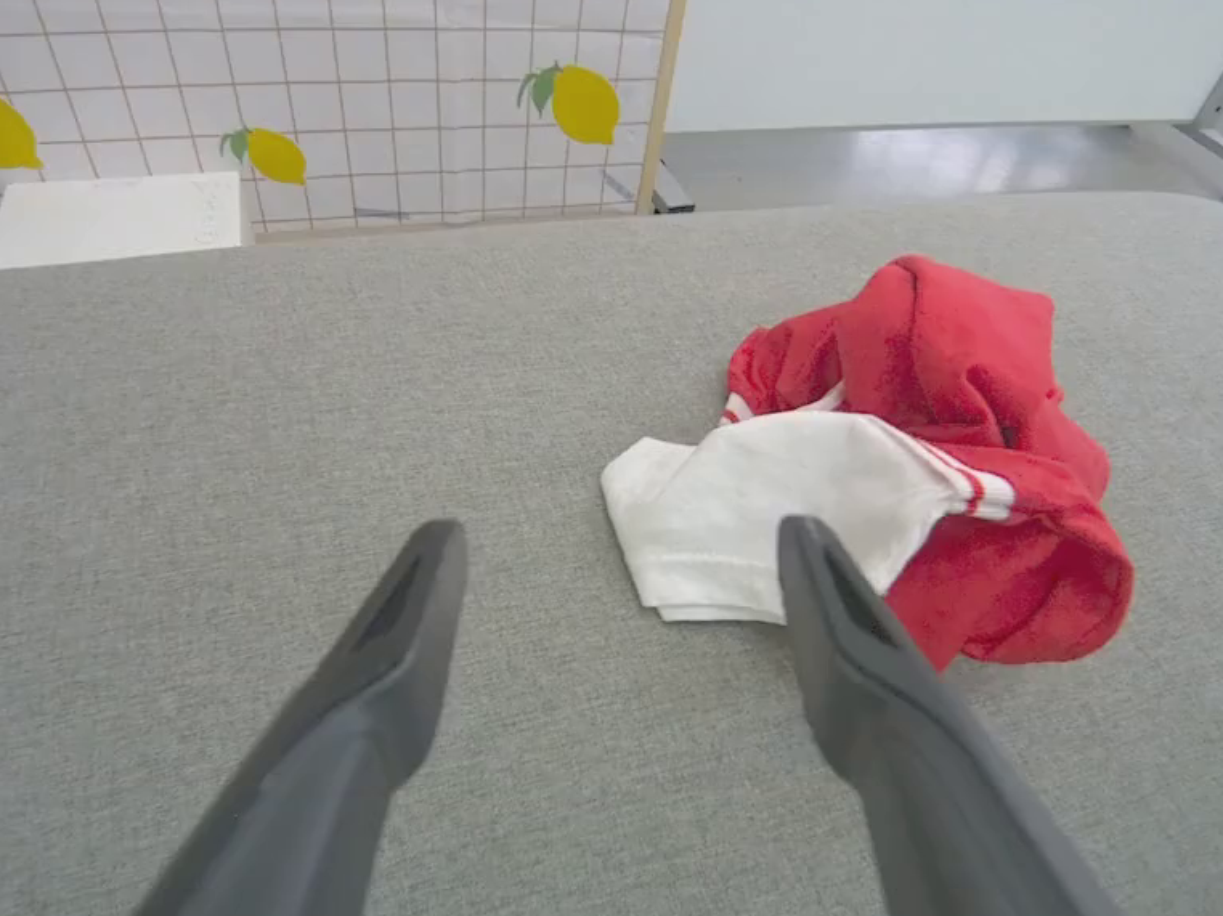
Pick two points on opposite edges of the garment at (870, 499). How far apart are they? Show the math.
Real size ≈ 14.5 cm
Opposite edges: (636, 585), (1075, 426)
Size in pixels = √((1075 - 636)² + (585 - 426)²) = 467 px
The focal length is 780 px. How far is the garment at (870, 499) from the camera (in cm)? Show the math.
Distance from the camera = focal length · real size / size in pixels = 780 · 14.5 / 467 = 24.2 cm
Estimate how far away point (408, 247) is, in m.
0.407
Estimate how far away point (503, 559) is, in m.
0.266
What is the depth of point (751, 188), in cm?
119.9
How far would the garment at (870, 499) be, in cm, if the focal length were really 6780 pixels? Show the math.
Distance from the camera = focal length · real size / size in pixels = 6780 · 14.5 / 467 = 210.5 cm
